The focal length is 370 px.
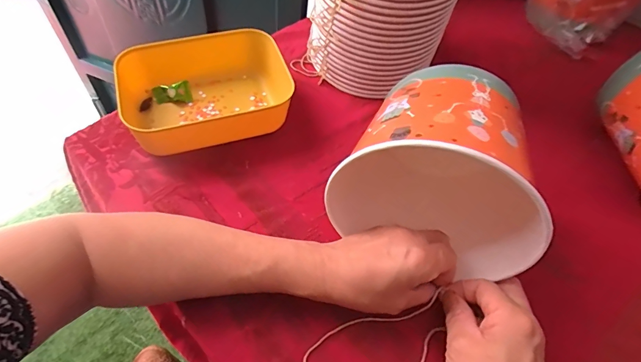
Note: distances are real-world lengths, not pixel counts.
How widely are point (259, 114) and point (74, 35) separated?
945mm

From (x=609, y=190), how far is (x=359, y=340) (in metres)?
0.34

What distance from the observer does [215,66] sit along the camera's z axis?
48.6 centimetres

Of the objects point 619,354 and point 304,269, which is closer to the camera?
point 304,269

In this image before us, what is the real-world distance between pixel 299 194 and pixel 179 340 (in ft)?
0.88

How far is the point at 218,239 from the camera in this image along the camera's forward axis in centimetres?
30.6

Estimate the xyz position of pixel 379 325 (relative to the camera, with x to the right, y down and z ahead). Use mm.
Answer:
(50, 129, 333)

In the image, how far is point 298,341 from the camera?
1.048 ft

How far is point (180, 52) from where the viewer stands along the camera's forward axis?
1.492 ft

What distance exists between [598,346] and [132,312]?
43.35 inches

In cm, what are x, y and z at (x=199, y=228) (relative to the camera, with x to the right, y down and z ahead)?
(-10.6, 4.1, 30.8)

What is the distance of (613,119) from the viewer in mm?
454

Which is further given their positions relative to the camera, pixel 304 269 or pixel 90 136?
pixel 90 136

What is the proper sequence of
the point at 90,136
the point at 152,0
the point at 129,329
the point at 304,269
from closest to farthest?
the point at 304,269, the point at 90,136, the point at 152,0, the point at 129,329

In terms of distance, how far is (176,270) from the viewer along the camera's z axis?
0.28 metres

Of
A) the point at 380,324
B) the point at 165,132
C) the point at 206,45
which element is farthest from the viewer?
the point at 206,45

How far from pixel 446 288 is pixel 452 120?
0.15 meters

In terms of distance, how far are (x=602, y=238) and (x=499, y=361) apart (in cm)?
22.7

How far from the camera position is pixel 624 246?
1.345 ft

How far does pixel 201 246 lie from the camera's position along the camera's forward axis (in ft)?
0.96

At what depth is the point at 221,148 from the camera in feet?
1.39

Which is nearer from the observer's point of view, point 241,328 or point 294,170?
point 241,328

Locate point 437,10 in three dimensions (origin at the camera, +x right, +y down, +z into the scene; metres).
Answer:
(0.131, -0.195, 0.447)
